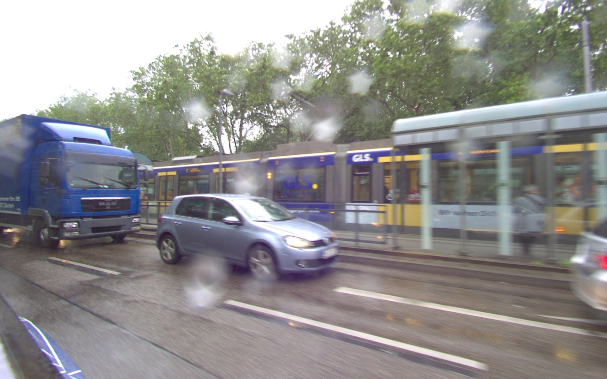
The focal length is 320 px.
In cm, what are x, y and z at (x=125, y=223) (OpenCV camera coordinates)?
(-528, 105, 965)

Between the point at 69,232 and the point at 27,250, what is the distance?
177 centimetres

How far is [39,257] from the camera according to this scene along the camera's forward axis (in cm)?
807

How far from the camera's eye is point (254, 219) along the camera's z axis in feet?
18.8

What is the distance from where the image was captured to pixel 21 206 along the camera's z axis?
30.8 feet

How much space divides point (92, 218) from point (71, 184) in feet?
3.47

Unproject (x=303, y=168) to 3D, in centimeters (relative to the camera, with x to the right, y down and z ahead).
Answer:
(18, -70, 1150)

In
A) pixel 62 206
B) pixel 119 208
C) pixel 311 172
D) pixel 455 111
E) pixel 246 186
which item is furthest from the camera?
pixel 246 186

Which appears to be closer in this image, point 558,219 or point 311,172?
point 558,219

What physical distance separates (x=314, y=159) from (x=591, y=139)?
729cm

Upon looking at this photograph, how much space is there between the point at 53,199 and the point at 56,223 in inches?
25.4

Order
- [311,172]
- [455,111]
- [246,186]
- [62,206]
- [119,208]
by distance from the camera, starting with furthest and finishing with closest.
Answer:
[246,186], [311,172], [119,208], [62,206], [455,111]

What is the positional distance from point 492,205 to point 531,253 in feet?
8.13

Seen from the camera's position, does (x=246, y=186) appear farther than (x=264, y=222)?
Yes

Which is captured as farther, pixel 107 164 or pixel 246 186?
pixel 246 186

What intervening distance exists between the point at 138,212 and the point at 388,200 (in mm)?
8027

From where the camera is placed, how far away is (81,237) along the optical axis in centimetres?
864

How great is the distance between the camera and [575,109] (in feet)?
17.4

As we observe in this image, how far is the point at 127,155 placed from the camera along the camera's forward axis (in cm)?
998

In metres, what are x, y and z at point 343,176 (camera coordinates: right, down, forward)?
(1.53, -0.40, 10.78)

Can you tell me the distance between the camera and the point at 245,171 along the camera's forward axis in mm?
13101

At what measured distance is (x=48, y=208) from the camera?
871cm

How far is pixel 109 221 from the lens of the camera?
9.20m
